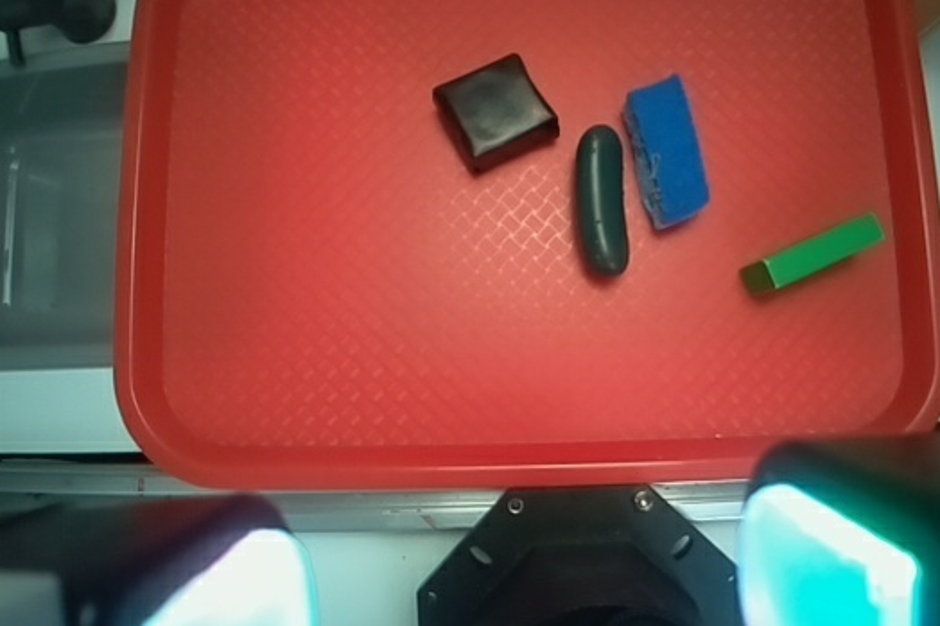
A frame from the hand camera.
**Question:** Edge to edge, how wide is the blue sponge in cm?
**Answer:** 3.2 cm.

**Question:** Find the distance between the red tray and the camera. Answer in cm.
**Answer:** 29.2 cm.

**Question:** Determine the physical width of the black box. Answer in cm.
**Answer:** 4.8 cm.

